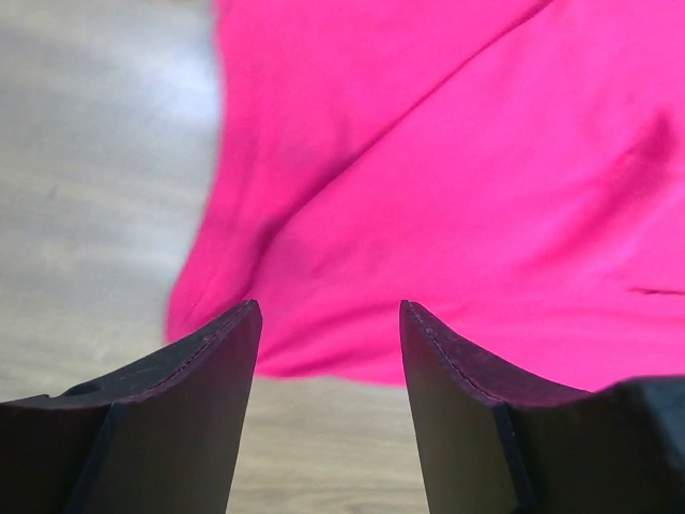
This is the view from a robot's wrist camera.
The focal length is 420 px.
the spot at pixel (390, 194) to the spot at pixel (170, 356) depth separation (centimetres):
12.6
the spot at pixel (574, 329) rearward offset from the spot at pixel (331, 167) (centimetres):
4.9
estimated depth of the spot at pixel (94, 131) (centimetres):
19.8
measured depth of the spot at pixel (201, 57) (centimetres):
19.6
the spot at pixel (260, 134) depth from viewpoint (centimetres):
20.5
